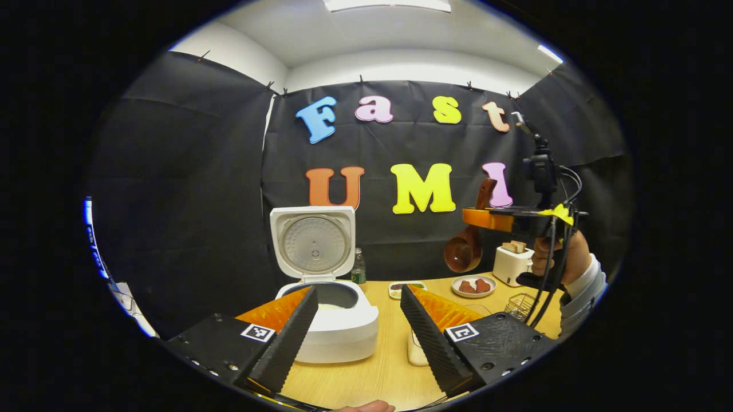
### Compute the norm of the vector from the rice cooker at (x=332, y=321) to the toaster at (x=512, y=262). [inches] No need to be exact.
Around 27 in.

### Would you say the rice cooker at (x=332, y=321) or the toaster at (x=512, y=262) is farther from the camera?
The toaster is further away.

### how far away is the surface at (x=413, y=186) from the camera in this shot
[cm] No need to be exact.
It's 92 cm away.

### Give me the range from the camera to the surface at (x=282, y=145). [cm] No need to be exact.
It's about 95 cm away.

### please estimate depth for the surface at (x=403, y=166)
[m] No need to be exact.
I'd say 0.92 m.

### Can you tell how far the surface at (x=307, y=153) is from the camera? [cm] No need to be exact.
I'd estimate 96 cm.

